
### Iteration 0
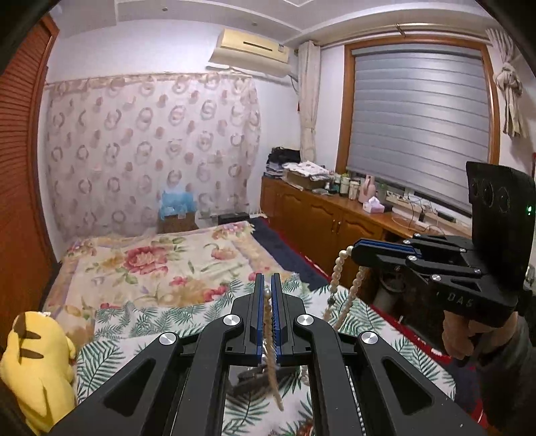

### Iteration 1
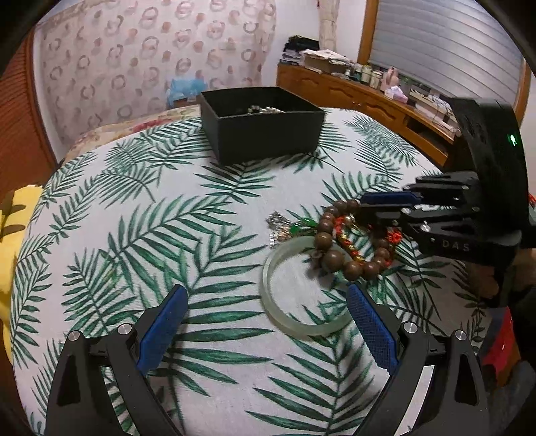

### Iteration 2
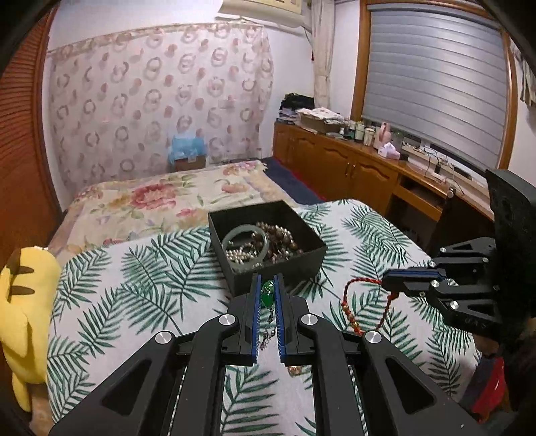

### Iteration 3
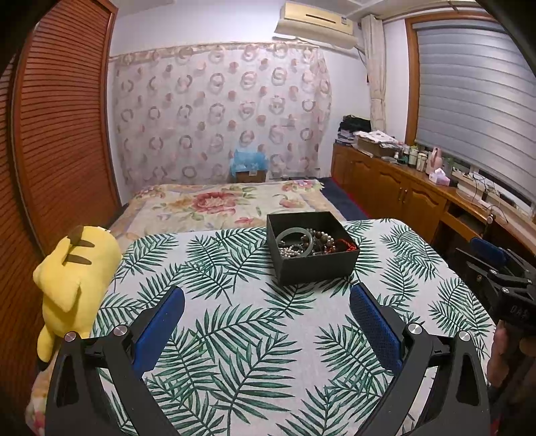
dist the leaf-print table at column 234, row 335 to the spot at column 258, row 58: 227 cm.
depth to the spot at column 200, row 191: 135 cm.
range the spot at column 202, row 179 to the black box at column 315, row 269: 203 cm.
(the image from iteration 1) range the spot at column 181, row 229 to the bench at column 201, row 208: 3 cm.
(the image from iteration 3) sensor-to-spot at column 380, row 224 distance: 47 cm.
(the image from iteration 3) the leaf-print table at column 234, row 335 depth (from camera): 23 cm.
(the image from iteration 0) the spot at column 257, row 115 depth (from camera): 202 cm.
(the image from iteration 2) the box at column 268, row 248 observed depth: 29 cm.
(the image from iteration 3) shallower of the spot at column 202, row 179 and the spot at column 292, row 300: The spot at column 292, row 300.
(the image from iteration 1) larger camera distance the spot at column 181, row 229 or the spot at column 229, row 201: The spot at column 229, row 201.
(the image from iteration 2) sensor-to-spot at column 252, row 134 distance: 206 cm.
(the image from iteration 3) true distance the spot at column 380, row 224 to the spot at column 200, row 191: 118 cm.
